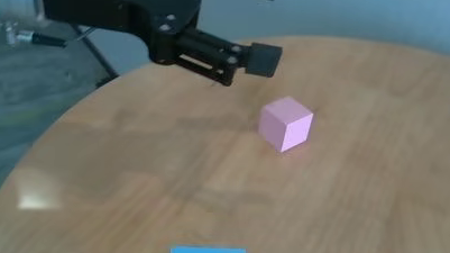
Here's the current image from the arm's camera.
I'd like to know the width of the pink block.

about 46 millimetres

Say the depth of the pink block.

about 358 millimetres

